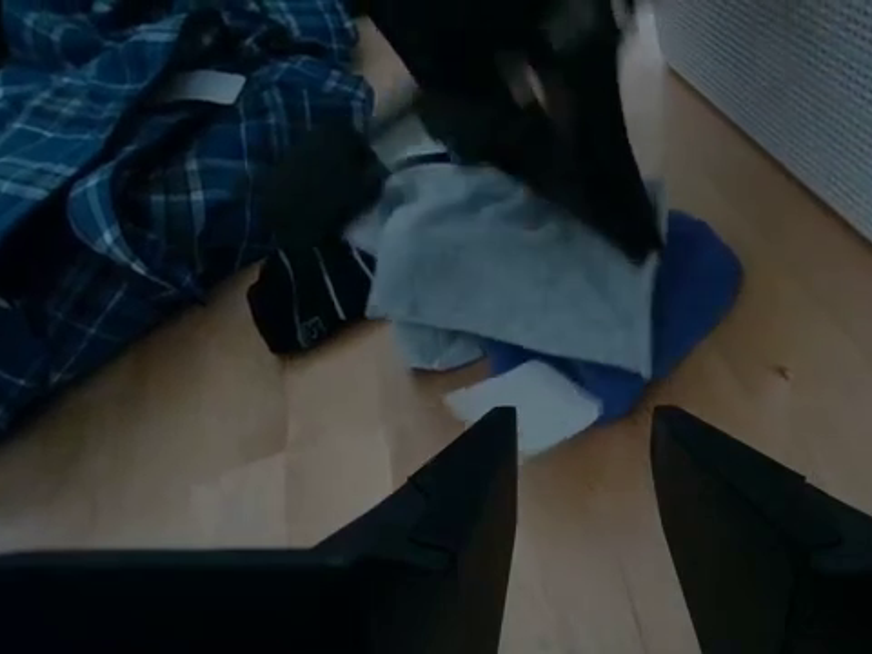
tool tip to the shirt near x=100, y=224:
9 inches.
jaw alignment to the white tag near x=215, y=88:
Left by 7 inches and up by 3 inches.
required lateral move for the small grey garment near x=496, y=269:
Left.
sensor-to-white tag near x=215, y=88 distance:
12 inches.
